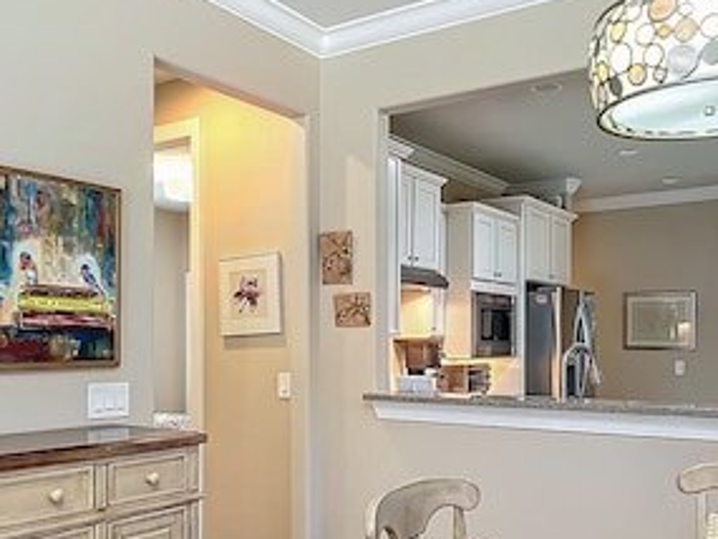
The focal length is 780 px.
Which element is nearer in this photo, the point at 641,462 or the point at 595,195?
the point at 641,462

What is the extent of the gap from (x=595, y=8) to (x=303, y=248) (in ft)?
5.46

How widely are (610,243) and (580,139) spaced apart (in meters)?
2.38

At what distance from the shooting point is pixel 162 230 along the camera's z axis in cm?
607

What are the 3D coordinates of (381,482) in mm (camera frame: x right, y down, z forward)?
(110, 1033, 3687)

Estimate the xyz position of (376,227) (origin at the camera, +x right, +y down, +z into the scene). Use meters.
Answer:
(0.08, -0.19, 3.79)

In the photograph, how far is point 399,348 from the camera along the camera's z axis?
198 inches

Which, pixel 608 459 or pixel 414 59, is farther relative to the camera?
pixel 414 59

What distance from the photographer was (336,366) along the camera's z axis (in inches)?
152

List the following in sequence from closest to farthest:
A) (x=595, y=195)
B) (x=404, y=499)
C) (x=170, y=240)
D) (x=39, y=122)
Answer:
(x=404, y=499), (x=39, y=122), (x=170, y=240), (x=595, y=195)

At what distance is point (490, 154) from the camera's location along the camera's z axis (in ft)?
19.7

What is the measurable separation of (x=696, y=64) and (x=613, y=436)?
194 centimetres

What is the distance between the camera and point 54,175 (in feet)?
9.00

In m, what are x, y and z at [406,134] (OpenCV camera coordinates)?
(0.32, -0.89, 5.40)

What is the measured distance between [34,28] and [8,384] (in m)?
1.20

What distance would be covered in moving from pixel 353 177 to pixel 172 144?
134 cm

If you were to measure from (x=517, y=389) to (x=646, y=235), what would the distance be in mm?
2413

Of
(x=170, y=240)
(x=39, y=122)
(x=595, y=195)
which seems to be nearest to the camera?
(x=39, y=122)

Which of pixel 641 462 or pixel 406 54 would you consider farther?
pixel 406 54

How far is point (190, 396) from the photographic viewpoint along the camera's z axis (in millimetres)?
4430

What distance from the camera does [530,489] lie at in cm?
330

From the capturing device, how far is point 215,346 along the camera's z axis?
14.2 ft

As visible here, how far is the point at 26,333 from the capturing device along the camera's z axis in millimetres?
2587
